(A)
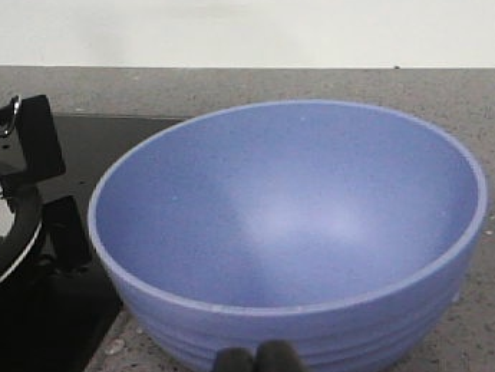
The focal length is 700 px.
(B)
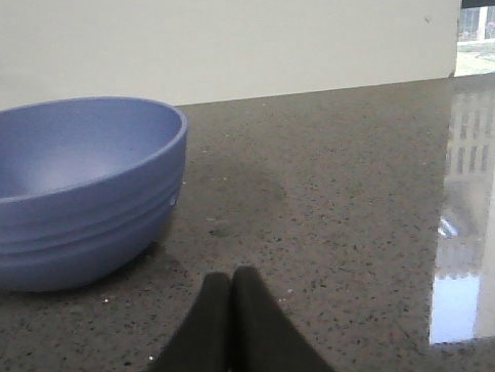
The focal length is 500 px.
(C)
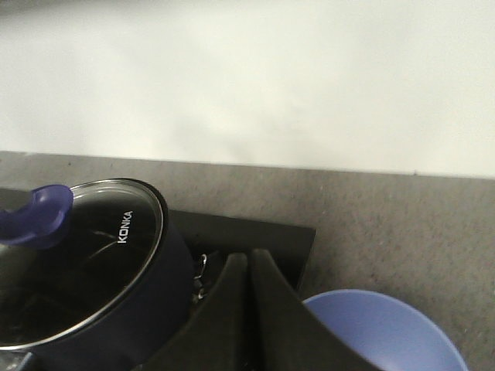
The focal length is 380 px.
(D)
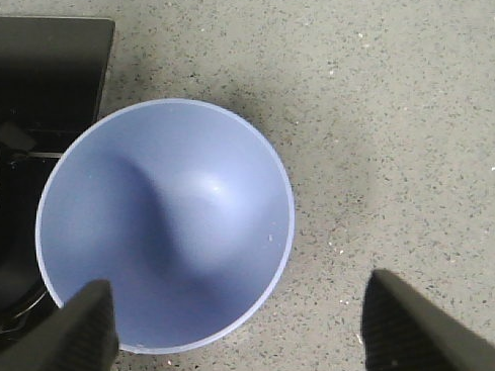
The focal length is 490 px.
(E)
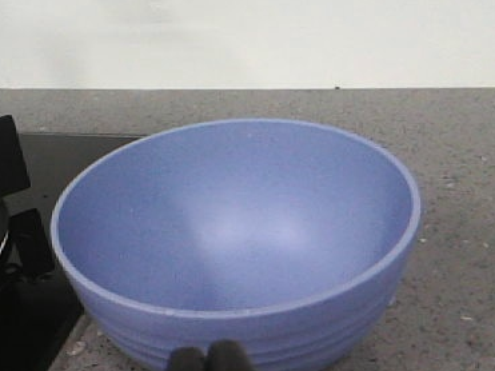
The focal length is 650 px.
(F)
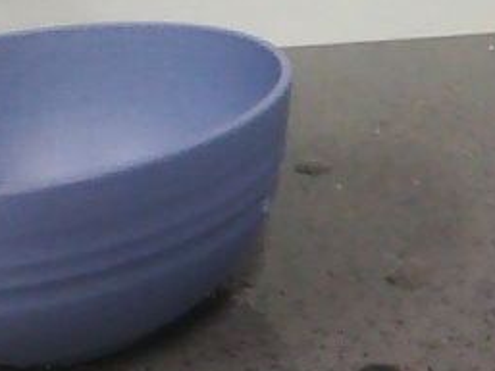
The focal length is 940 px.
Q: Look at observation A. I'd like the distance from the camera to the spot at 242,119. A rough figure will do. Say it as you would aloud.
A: Thirteen inches
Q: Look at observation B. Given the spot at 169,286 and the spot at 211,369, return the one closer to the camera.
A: The spot at 211,369
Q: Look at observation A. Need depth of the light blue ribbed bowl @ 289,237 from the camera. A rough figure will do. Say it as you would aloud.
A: Thirteen inches
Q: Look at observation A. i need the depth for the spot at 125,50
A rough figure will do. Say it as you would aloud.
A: Twenty-three inches
